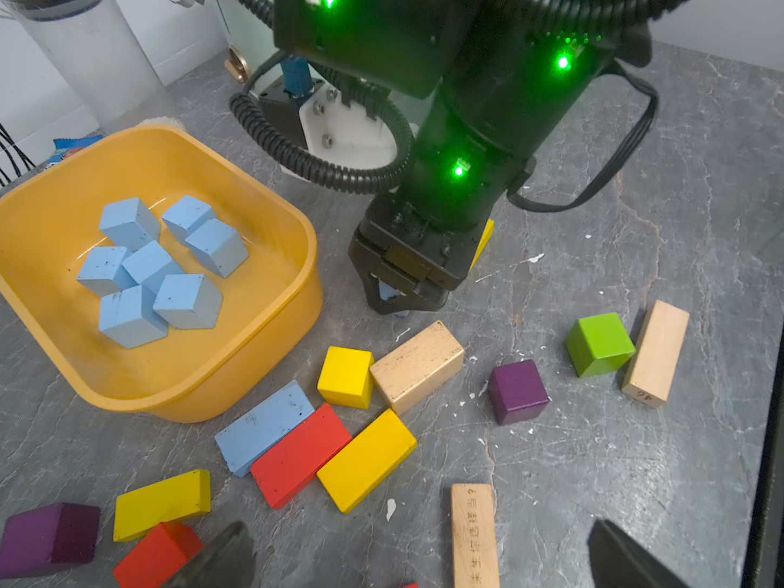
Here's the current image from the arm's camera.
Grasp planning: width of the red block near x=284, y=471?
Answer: about 3.0 cm
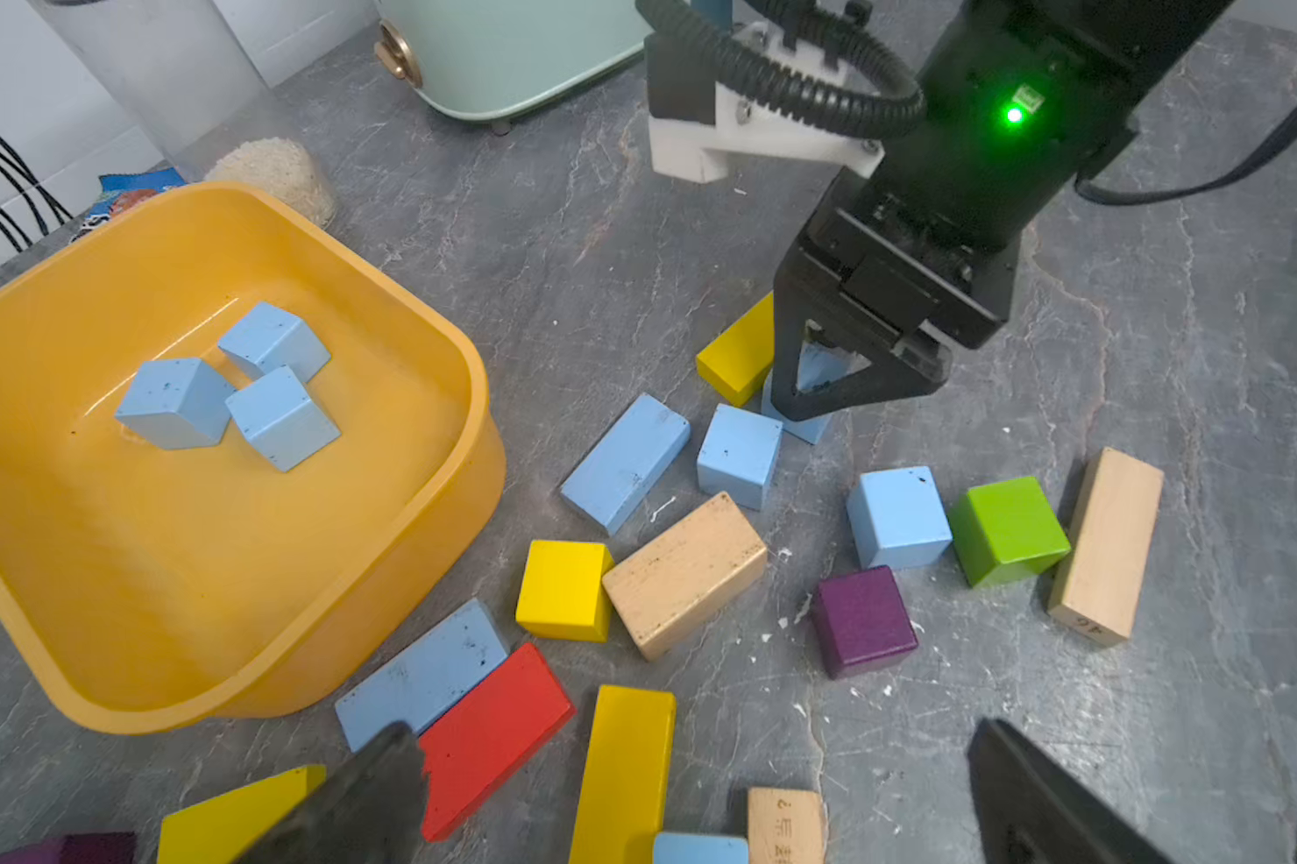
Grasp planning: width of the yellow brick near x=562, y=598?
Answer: about 3.2 cm
